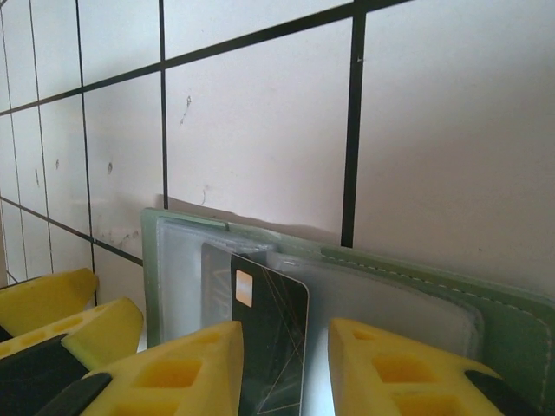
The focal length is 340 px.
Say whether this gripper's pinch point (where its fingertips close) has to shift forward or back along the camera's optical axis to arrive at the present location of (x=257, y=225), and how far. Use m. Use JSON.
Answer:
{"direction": "forward", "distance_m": 0.032}

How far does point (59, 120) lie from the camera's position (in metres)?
0.257

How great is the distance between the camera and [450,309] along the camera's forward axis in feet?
0.266

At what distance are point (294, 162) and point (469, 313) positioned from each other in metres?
0.064

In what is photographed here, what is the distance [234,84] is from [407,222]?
0.079 metres

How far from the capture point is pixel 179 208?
15.8 cm

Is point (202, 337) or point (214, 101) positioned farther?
point (214, 101)

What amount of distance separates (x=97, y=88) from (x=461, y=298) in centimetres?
21.8

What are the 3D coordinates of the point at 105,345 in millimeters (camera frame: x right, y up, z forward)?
(-69, -53, 136)

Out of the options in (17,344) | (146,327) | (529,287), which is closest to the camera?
(529,287)

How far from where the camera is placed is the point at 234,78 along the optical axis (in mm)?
125

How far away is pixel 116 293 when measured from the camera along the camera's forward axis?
0.219m

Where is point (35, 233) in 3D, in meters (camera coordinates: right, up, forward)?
(-0.240, -0.022, 0.337)

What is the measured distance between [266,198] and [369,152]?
4.2cm

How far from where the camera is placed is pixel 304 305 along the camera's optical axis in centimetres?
10.7

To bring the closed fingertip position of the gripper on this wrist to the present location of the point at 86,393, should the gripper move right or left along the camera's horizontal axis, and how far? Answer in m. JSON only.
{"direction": "left", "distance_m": 0.035}

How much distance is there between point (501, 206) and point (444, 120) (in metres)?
0.023

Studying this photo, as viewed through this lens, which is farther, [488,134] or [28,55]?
[28,55]

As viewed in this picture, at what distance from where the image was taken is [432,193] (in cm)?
8.3

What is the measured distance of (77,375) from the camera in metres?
0.125

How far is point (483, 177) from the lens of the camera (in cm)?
7.6

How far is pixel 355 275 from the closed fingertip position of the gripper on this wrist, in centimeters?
2.6

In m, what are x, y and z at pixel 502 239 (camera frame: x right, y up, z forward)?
(0.049, -0.006, 0.074)

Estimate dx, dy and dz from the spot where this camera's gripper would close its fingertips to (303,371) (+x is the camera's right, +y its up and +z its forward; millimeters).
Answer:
(6, -17, 17)

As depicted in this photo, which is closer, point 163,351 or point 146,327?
point 163,351

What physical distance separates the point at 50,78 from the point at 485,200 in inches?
11.97

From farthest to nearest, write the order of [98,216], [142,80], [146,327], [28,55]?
[28,55] → [98,216] → [146,327] → [142,80]
